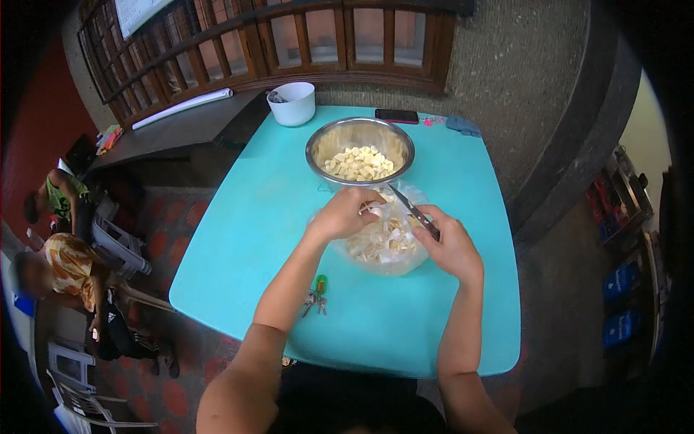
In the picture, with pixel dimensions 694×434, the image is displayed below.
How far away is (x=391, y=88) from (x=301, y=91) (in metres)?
0.349

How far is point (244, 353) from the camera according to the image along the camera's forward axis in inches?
8.79

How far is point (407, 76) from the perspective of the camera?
0.666m

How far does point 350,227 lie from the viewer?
31.9cm

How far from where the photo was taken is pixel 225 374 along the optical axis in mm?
185

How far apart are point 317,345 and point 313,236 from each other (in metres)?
0.243

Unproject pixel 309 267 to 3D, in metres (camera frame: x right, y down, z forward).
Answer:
(-0.044, 0.064, 0.314)

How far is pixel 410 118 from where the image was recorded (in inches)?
29.38

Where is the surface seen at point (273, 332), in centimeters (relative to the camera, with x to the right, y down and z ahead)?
(-10.4, 17.1, 30.8)

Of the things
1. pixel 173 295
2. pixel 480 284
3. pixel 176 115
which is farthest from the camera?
pixel 176 115

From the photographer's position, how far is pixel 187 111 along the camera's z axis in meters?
0.801

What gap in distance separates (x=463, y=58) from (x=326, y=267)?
0.844 metres

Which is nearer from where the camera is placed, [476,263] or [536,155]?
[476,263]

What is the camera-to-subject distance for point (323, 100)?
84.3cm

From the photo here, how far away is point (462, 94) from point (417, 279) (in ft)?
2.443

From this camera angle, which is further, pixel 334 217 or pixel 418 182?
pixel 418 182

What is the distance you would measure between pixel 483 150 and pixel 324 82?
66.0 centimetres

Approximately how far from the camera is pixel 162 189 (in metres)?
1.713

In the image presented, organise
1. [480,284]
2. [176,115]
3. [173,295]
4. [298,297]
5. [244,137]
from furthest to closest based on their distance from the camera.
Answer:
[176,115] > [244,137] > [173,295] > [298,297] > [480,284]

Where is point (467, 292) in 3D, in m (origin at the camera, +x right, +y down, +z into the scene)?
(0.171, 0.093, 0.252)

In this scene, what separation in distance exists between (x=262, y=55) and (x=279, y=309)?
885 mm

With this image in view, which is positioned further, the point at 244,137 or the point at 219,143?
the point at 244,137

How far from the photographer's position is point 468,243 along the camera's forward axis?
0.851ft
